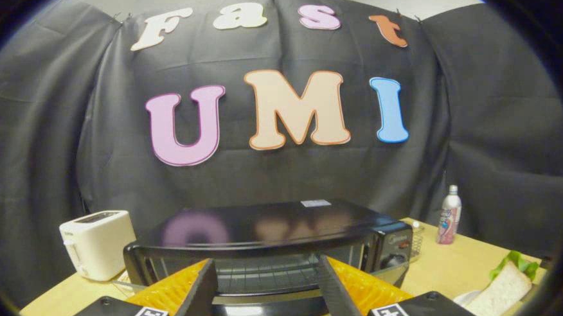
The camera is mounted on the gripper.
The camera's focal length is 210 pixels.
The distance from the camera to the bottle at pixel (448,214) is 434 mm.
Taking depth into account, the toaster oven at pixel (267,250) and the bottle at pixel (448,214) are 557 mm apart.
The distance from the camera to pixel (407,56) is 795 mm.
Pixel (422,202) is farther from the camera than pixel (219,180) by 116 mm.
